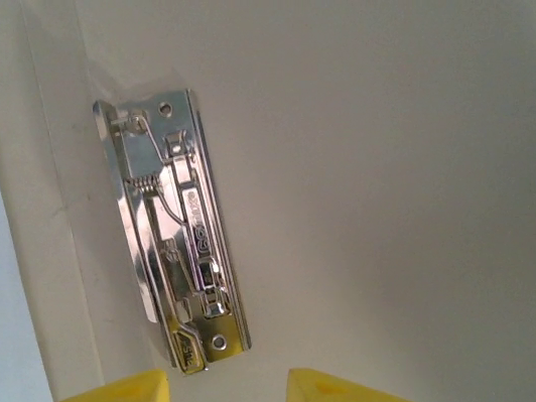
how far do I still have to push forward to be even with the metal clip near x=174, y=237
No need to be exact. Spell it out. six centimetres
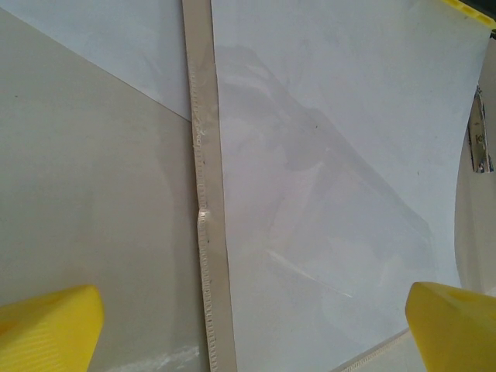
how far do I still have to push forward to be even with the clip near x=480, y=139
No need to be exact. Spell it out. twenty-one centimetres
